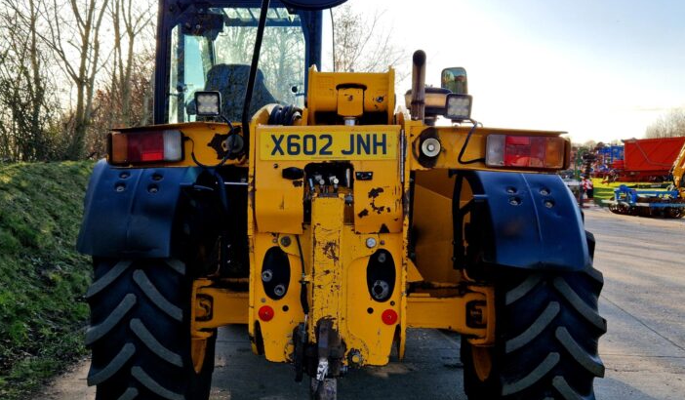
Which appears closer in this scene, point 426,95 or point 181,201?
point 181,201

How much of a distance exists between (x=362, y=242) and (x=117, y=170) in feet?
3.96

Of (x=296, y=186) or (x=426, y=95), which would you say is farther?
(x=426, y=95)

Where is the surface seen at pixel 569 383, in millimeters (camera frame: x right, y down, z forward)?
(970, 786, 2318)

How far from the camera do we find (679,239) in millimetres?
12296

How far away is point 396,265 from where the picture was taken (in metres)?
2.27

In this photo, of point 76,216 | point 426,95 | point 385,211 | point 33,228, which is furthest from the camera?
point 76,216

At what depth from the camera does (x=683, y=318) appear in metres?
5.50

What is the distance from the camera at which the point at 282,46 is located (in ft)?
13.8

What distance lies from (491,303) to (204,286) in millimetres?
1372

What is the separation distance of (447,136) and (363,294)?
2.61 ft

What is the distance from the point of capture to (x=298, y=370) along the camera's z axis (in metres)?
2.13

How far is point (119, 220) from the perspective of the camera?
2293 millimetres

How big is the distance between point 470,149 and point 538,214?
16.0 inches

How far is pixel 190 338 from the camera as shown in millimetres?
2492

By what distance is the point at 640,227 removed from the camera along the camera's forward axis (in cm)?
1485

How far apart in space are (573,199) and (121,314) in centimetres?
205

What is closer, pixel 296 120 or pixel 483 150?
pixel 483 150

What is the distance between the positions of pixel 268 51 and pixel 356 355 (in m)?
2.70

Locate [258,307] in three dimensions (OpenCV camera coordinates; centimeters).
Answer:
(-36, 45, 228)

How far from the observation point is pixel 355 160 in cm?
223

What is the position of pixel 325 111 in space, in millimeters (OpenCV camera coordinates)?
(-90, -463, 2820)

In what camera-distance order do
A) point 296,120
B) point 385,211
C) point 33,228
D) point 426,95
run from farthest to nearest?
point 33,228
point 426,95
point 296,120
point 385,211
